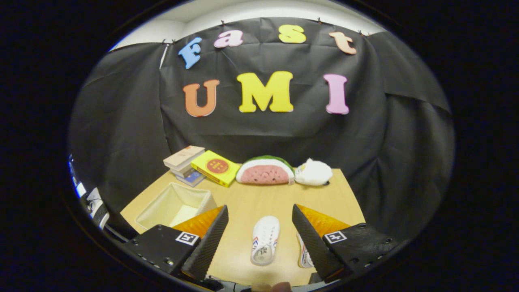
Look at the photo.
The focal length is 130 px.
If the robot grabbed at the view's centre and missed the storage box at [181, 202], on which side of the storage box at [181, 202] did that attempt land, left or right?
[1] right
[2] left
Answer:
1
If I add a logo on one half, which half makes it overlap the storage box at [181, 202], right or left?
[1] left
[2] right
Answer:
1
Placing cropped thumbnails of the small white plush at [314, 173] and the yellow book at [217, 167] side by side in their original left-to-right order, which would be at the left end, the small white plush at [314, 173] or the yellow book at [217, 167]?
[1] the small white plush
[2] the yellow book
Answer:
2
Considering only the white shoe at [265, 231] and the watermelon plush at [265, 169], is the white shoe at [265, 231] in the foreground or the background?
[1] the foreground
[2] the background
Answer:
1
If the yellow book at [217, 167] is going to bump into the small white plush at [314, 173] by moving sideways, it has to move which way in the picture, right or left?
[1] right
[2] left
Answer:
1
